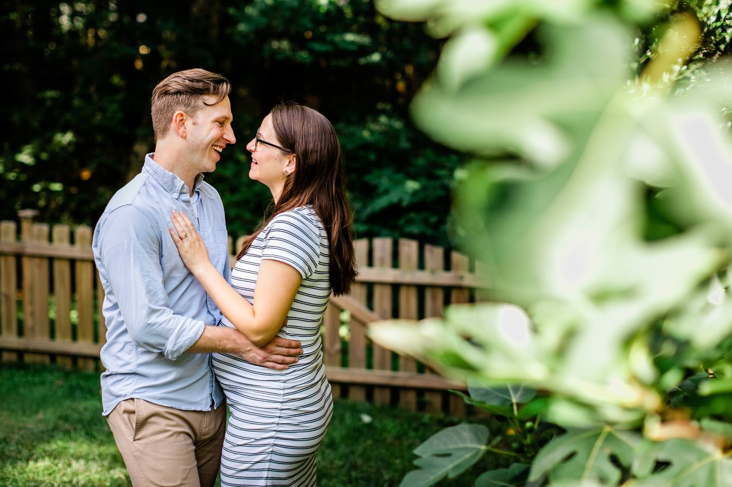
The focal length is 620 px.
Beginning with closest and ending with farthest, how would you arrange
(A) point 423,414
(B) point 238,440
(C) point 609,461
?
1. (C) point 609,461
2. (B) point 238,440
3. (A) point 423,414

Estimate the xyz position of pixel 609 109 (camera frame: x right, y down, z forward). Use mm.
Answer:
(154, -85, 392)

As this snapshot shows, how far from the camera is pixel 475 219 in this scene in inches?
16.0

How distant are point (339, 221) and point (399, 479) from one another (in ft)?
6.96

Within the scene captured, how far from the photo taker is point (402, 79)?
8209 millimetres

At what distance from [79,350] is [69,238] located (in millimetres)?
1339

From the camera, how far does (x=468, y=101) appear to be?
0.37 meters

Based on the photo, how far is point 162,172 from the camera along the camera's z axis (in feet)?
6.73

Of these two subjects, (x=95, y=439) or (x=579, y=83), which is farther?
(x=95, y=439)

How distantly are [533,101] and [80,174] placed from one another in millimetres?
8705

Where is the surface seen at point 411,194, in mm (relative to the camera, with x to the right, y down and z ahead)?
(429, -461, 5877)

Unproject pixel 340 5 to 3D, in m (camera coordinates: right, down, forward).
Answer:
(-0.30, -2.75, 7.13)

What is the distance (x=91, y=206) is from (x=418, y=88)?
429 centimetres

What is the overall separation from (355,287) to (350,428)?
1.14 metres

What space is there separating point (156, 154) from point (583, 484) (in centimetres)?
186

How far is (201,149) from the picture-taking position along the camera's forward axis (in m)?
2.13

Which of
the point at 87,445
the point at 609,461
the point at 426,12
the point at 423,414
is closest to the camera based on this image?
the point at 426,12

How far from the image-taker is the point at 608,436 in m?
0.62

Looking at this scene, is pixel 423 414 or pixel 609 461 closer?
pixel 609 461

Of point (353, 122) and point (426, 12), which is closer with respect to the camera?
point (426, 12)

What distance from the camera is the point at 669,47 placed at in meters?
0.64

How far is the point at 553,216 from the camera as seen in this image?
37cm

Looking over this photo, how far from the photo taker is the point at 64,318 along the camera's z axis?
5.56 metres
